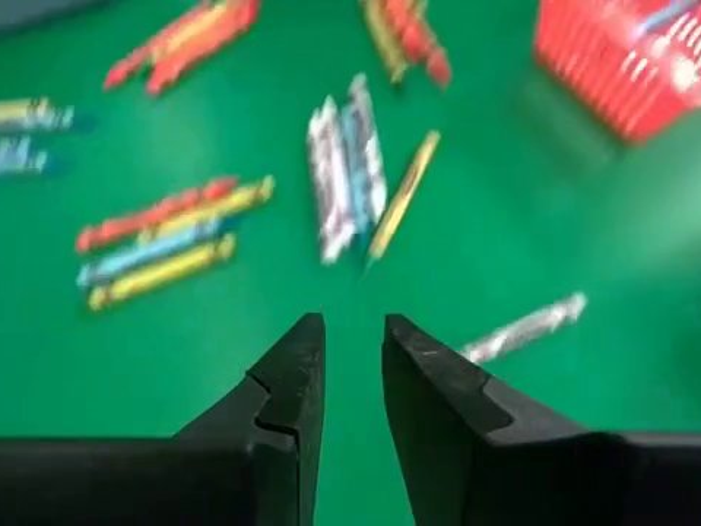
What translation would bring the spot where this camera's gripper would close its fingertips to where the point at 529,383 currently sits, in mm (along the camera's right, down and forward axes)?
(82, 40, 124)

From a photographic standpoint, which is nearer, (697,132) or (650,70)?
(650,70)

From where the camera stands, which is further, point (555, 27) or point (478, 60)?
point (478, 60)

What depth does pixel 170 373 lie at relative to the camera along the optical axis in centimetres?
23.1

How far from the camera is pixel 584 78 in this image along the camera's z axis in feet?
0.936

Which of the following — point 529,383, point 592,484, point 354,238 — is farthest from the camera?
point 354,238

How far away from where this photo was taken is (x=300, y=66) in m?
0.304

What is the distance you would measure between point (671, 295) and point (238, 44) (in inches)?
11.56

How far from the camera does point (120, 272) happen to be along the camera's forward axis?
24.7 cm

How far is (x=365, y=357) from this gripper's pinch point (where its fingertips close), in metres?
0.130

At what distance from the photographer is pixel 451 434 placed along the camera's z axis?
0.069 metres

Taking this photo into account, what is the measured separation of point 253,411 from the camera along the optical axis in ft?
0.207

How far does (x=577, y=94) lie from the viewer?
0.298 meters

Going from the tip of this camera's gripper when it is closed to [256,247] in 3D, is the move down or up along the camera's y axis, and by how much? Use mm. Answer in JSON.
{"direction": "up", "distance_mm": 26}

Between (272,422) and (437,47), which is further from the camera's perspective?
(437,47)

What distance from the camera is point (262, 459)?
0.118ft

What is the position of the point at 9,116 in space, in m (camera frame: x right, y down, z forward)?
(-0.213, -0.092, 0.279)

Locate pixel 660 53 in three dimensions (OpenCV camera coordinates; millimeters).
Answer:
(146, -99, 232)

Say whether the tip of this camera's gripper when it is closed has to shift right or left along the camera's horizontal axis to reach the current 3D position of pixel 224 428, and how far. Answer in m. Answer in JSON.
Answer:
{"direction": "left", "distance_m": 0.018}

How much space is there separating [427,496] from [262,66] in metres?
0.288

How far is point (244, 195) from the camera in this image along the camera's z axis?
262 mm

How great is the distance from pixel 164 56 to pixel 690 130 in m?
0.325

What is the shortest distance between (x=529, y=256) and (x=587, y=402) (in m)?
0.076

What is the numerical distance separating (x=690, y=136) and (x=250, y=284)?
0.267 meters

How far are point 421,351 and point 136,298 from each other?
20.3 cm

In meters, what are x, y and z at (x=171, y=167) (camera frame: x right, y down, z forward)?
(-0.107, -0.057, 0.275)

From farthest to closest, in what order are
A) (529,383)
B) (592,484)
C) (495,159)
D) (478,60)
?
1. (478,60)
2. (495,159)
3. (529,383)
4. (592,484)
